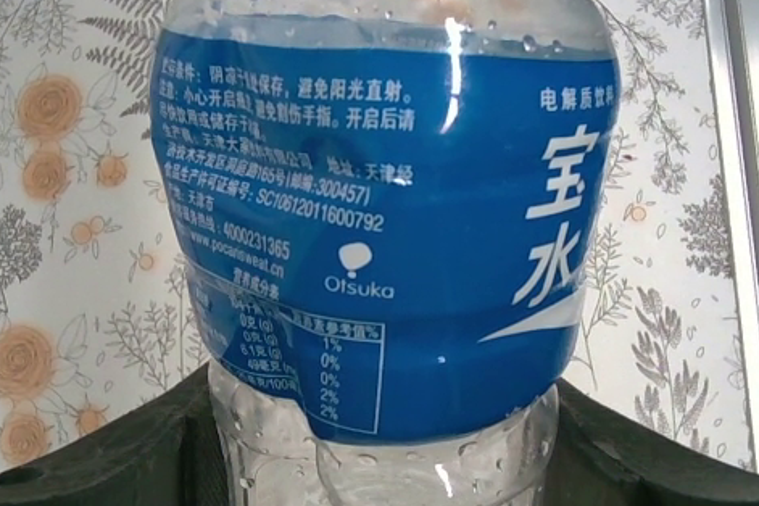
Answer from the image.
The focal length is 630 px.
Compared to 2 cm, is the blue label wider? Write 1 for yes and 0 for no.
1
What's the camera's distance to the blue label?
6.5 cm
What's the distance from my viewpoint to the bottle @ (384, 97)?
6.1 cm
